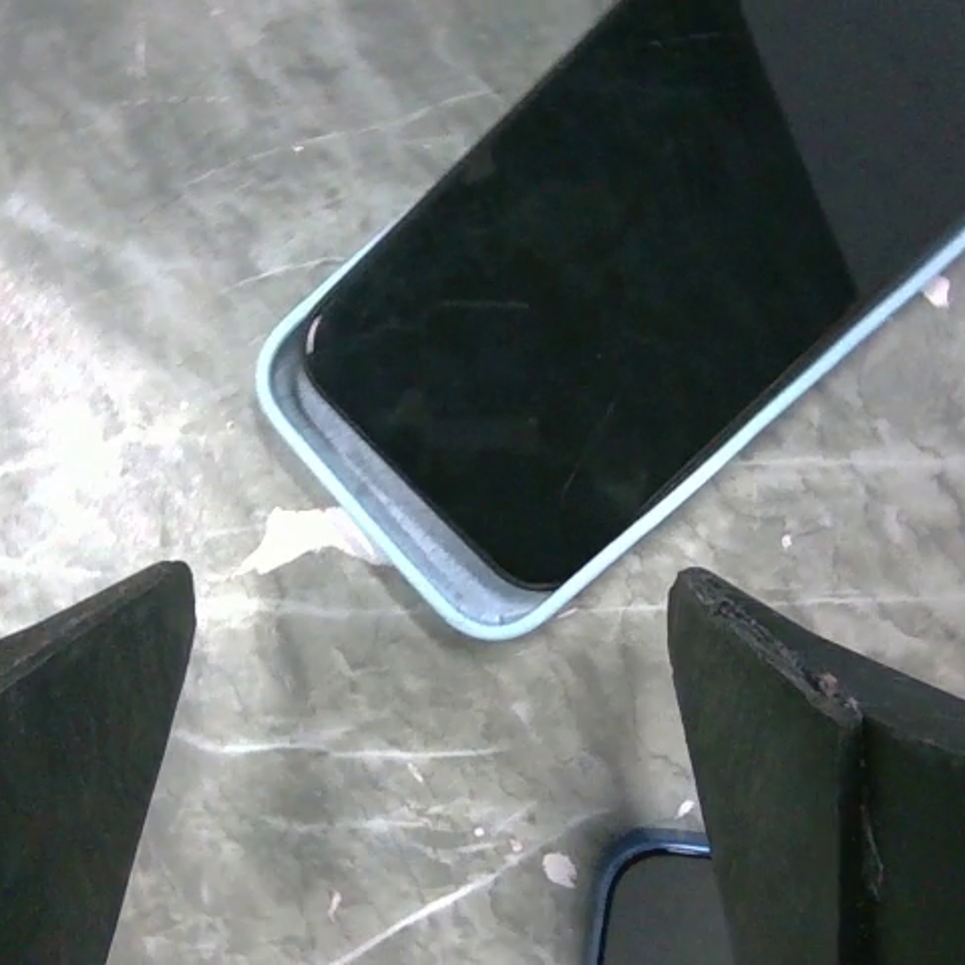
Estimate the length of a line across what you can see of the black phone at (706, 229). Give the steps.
Physical size ~ 7.4 cm
Edges: (551, 71), (827, 352)
Size in the image = sqrt((827 - 551)**2 + (352 - 71)**2) = 394 px
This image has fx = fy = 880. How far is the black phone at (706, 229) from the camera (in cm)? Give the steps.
Depth = focal length * physical size / size in the image = 880 * 7.4 / 394 = 16.5 cm
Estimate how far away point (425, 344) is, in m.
0.16
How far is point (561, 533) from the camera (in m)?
0.17
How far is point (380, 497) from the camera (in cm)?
17.5
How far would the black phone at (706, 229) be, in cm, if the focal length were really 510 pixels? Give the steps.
Depth = focal length * physical size / size in the image = 510 * 7.4 / 394 = 9.6 cm
